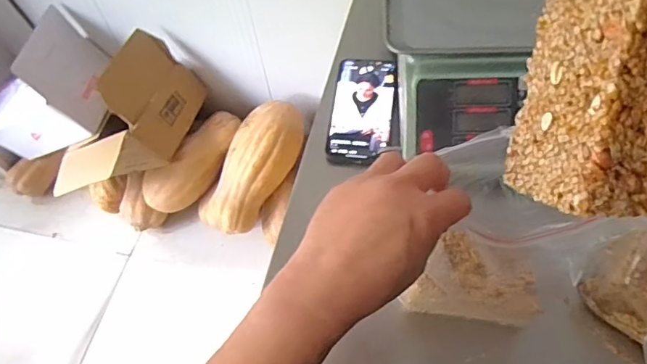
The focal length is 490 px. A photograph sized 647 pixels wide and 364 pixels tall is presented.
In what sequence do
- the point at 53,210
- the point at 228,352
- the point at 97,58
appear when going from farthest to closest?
1. the point at 53,210
2. the point at 97,58
3. the point at 228,352

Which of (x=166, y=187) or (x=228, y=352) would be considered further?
(x=166, y=187)

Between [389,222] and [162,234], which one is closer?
[389,222]

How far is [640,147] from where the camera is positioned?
0.219 metres

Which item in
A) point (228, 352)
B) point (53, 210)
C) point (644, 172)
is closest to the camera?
point (644, 172)

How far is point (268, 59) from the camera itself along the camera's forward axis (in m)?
1.230

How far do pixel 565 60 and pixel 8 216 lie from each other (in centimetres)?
168.5

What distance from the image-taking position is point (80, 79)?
50.97 inches

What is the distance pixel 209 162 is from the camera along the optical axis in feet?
4.264

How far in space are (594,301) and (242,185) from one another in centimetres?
88.5

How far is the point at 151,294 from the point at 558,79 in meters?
1.357

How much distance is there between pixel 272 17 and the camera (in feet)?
3.565

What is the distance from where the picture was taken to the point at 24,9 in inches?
49.37

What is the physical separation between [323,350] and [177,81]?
1128 millimetres

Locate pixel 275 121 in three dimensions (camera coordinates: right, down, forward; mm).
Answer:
(-121, -154, 1250)

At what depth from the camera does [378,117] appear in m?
0.620

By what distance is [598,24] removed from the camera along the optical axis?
219mm

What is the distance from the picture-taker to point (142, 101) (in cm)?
119.1

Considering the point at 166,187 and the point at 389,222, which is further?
the point at 166,187

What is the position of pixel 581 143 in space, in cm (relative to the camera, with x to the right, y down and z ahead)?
(11.9, -1.7, 22.4)

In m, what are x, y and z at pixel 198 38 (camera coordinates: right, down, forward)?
(-0.322, -0.369, 1.266)

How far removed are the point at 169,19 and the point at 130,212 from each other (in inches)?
20.92

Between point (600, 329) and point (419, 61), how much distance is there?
334 mm
